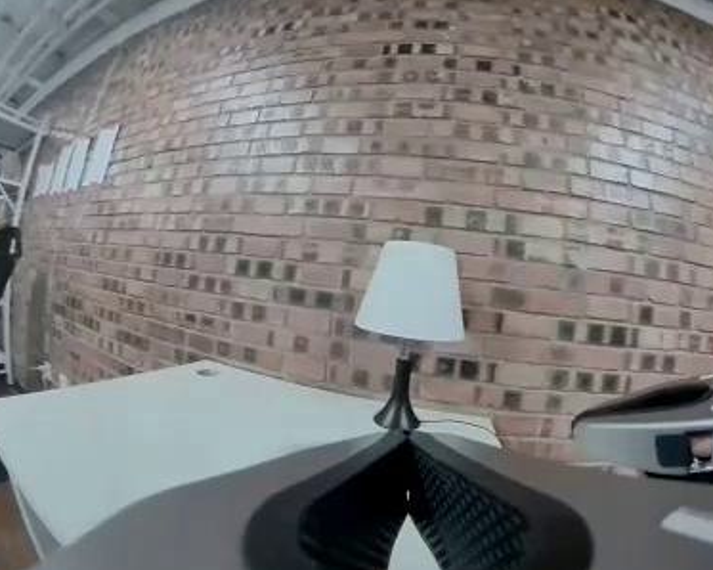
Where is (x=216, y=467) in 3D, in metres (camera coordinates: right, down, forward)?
(-0.195, 0.243, 0.339)

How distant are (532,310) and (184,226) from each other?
3.445 ft

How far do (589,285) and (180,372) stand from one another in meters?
1.031

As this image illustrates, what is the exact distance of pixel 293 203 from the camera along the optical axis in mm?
779

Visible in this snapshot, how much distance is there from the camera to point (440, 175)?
0.671 meters

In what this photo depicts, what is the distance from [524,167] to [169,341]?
1.170 meters

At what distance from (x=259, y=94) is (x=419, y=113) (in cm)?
55.1

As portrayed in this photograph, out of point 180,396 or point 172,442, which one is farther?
point 180,396

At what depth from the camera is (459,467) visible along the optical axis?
0.237 ft

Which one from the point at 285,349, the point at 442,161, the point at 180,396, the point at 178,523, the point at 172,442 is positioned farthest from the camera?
the point at 285,349

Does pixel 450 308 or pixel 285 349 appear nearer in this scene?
pixel 450 308

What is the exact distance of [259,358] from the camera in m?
0.775

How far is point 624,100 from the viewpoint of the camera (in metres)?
0.536

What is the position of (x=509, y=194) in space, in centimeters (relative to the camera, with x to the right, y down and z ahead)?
(36.6, -22.5, 61.9)

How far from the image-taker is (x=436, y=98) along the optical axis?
692mm

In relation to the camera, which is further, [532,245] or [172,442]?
[532,245]

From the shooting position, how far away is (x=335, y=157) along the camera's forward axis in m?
0.756

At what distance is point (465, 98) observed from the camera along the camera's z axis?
26.34 inches

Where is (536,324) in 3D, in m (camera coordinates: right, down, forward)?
(0.411, 0.091, 0.579)

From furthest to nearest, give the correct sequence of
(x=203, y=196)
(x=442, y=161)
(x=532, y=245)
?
(x=203, y=196) > (x=442, y=161) > (x=532, y=245)

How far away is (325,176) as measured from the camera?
0.759 metres

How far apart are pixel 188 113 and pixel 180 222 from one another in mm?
447

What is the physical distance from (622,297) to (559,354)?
22.0 cm
